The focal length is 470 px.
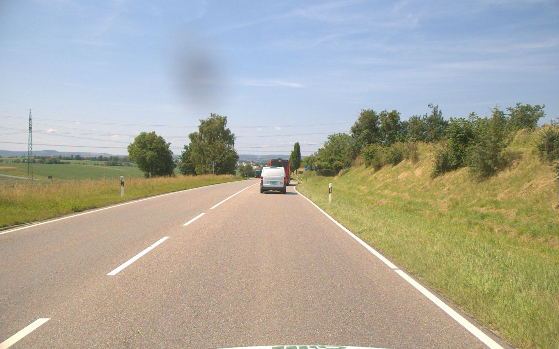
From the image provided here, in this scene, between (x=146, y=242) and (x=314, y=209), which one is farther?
(x=314, y=209)

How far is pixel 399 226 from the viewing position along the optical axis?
11.6 m

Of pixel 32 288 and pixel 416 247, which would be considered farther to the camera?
pixel 416 247

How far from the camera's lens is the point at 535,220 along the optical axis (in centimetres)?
1247

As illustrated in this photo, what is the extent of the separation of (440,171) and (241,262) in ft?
61.5

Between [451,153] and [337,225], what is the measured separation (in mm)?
12917

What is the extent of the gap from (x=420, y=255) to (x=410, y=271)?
0.59 metres

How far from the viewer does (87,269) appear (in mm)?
7161

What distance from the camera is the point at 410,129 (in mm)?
75386

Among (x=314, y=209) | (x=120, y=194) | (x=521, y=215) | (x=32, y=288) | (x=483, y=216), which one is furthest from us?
(x=120, y=194)

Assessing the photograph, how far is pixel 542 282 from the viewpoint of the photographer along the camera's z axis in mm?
5888

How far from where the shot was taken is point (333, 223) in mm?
14215

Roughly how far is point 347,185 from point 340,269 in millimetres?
34409

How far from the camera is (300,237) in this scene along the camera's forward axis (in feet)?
36.1

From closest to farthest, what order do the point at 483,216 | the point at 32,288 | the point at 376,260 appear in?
the point at 32,288 < the point at 376,260 < the point at 483,216

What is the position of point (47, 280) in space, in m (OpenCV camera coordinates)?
(-3.25, 1.42, 6.46)

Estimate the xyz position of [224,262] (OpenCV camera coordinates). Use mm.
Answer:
(-983, 1433, 7752)

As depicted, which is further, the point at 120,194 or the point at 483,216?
the point at 120,194

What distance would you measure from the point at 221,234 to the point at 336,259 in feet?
12.3

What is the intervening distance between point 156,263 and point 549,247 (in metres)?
7.93

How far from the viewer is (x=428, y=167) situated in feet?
93.1

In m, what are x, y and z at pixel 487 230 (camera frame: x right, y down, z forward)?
(5.78, 1.60, 13.36)

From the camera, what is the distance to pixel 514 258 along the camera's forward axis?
290 inches
